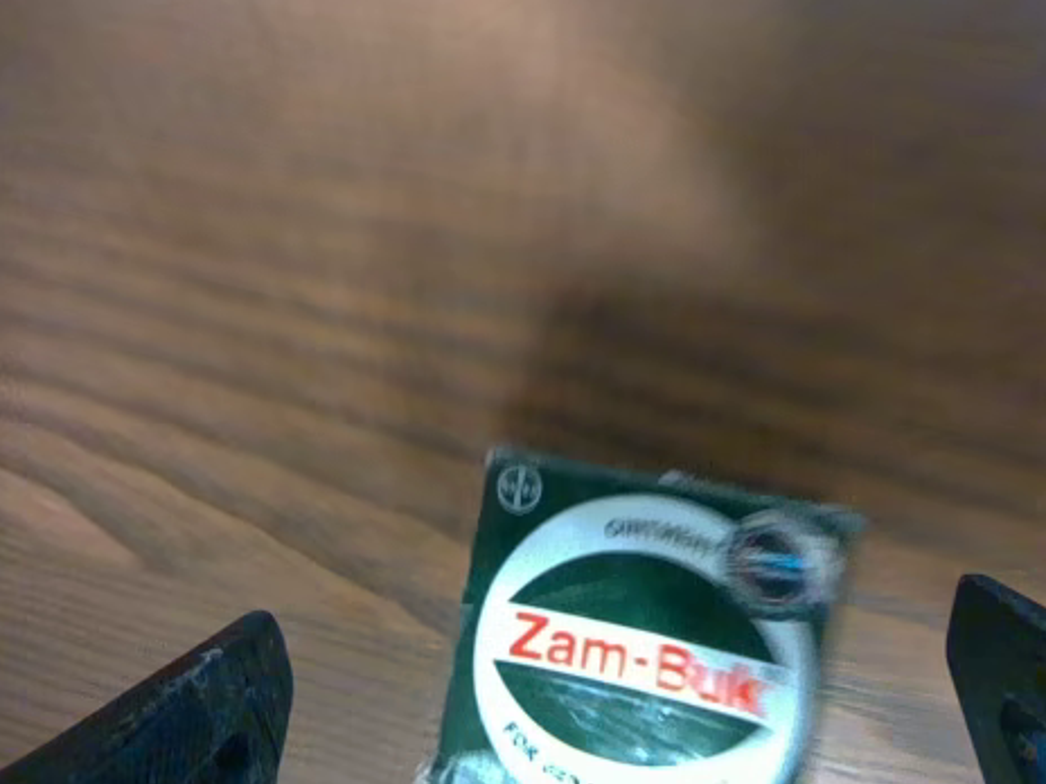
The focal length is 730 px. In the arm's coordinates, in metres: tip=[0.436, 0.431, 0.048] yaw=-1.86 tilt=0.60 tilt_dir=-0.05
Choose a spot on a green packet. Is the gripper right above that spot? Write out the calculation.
Green packet: pixel (652, 589)
Going straight down, the gripper lands at: (622, 630)
Error right in the picture ≈ 0.005 m
Error up in the picture ≈ 0.007 m
Picture right, in the arm's axes = (cos(yaw), sin(yaw)) = (cos(-1.86), sin(-1.86)) = (-0.285, -0.958)
Picture up, in the arm's axes = (-sin(yaw), cos(yaw)) = (0.958, -0.285)
Move = error right * picture right + error up * picture up = 0.005 * (-0.285, -0.958) + 0.007 * (0.958, -0.285) = (0.005, -0.007) m
Goal = tip + move = (0.436, 0.431) + (0.005, -0.007) = (0.441, 0.424) m
Distance to move = sqrt(0.005^2 + (-0.007)^2) = 0.009 m
Lined up (within 0.02 m)? 0.009 < 0.02, so yes
